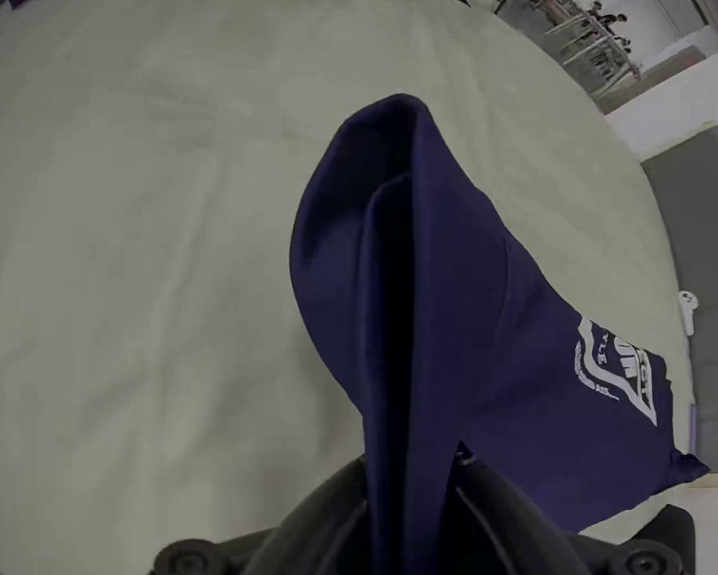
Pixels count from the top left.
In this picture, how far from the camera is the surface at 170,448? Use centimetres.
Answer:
14.7cm from the camera.
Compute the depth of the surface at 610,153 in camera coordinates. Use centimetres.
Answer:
Its depth is about 57.0cm.
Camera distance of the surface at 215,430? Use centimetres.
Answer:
15.9cm.
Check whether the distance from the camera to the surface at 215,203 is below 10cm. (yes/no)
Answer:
no
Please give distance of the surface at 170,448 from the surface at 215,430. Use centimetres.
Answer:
That's roughly 3.2cm.
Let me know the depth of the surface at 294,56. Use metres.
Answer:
Its depth is about 0.266m.
